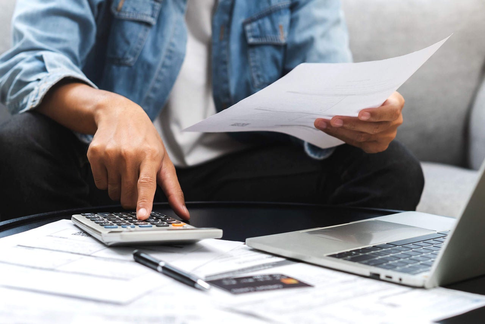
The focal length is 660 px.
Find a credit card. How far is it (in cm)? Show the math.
Location: (258, 283)
Opposite edges: (208, 282), (312, 285)
Size in the image = √((312 - 208)² + (285 - 282)²) = 104 px
Real size ≈ 8.8 cm
Depth = focal length · real size / size in the image = 660 · 8.8 / 104 = 55.8 cm
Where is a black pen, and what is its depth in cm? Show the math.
Location: (169, 270)
Opposite edges: (133, 253), (209, 287)
Size in the image = √((209 - 133)² + (287 - 253)²) = 83 px
Real size ≈ 7.3 cm
Depth = focal length · real size / size in the image = 660 · 7.3 / 83 = 58.0 cm
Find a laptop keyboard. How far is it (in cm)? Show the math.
Location: (400, 254)
Opposite edges: (328, 256), (440, 249)
Size in the image = √((440 - 328)² + (256 - 249)²) = 112 px
Real size ≈ 10.7 cm
Depth = focal length · real size / size in the image = 660 · 10.7 / 112 = 63.1 cm
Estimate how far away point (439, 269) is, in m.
0.572
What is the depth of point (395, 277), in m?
0.579
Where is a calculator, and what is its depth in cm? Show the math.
Location: (140, 228)
Opposite edges: (72, 221), (221, 234)
Size in the image = √((221 - 72)² + (234 - 221)²) = 150 px
Real size ≈ 14.9 cm
Depth = focal length · real size / size in the image = 660 · 14.9 / 150 = 65.6 cm
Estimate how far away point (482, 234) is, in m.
0.586
